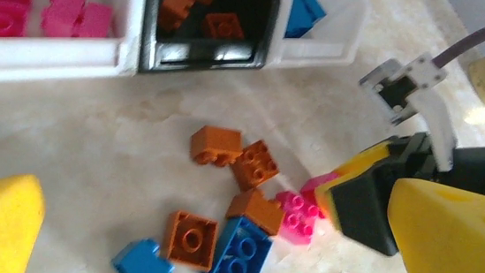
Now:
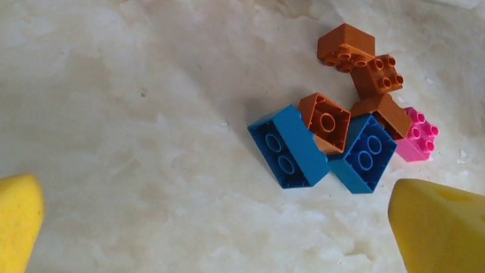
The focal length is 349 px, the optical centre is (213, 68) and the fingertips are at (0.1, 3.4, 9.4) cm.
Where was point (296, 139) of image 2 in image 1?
out of view
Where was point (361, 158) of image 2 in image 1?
[233, 269]
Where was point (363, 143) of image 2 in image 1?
[235, 250]
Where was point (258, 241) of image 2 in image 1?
out of view
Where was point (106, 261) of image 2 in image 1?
out of view
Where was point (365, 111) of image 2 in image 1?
[237, 212]
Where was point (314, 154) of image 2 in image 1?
out of view
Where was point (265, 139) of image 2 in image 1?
out of view
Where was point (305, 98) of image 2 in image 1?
[170, 215]
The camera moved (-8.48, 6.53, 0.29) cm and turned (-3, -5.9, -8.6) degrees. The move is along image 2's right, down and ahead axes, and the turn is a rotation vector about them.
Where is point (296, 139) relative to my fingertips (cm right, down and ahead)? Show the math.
Match in image 1: out of view, so can't triangulate
Depth ≈ 21.2 cm
Right of the camera = (x - centre x) × depth / focal length = (296 - 213) × 21.2 / 349 = 5.0 cm
Down from the camera = (y - centre y) × depth / focal length = (139 - 68) × 21.2 / 349 = 4.3 cm
From the fingertips = (right, down, depth) - fingertips = (5.0, 4.3, 21.2) - (0.1, 3.4, 9.4) = (4.9, 0.9, 11.8) cm
Between the fingers? no
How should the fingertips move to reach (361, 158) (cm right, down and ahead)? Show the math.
Match in image 1: (233, 269)
Lens distortion: small
Corrected for the turn = (233, 269) rotated by (3, 5.9, 8.6) degrees = (240, 250)
Disparity in x = 240 - 361 = -121 px
Pixels from centre = 240 - 213 = 27 px
Depth = (focal length × move right - pixels from centre × move ahead) / disparity = (349 × (-8.48) - 27 × 0.29) / (-121) = (-2959.52 - 7.83) / (-121) = -2967.35 / (-121) = 24.5 cm
Right of the camera = (x - centre x) × depth / focal length = (361 - 213) × 24.5 / 349 = 10.4 cm
Down from the camera = (y - centre y) × depth / focal length = (158 - 68) × 24.5 / 349 = 6.3 cm
From the fingertips = (right, down, depth) - fingertips = (10.4, 6.3, 24.5) - (0.1, 3.4, 9.4) = (10.3, 2.9, 15.1) cm
Between the fingers? no
